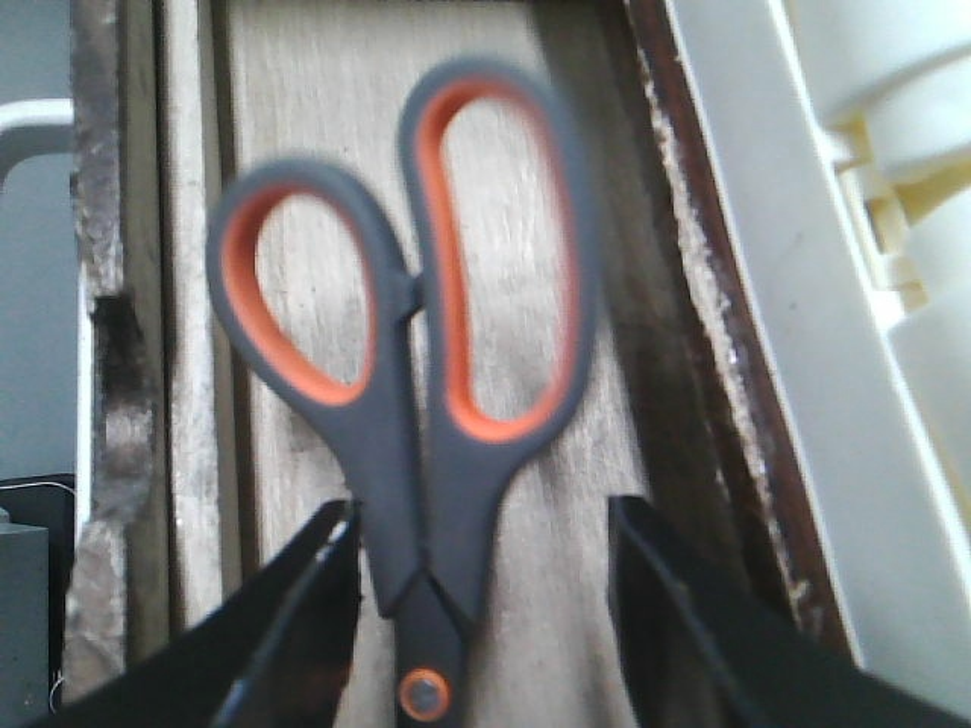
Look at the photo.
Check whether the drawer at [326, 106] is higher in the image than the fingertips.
Yes.
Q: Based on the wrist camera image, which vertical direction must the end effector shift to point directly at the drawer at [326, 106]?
Up.
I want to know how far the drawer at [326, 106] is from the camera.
About 235 millimeters.
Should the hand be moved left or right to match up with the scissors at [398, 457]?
Left.
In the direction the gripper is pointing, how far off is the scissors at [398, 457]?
About 15 millimeters.
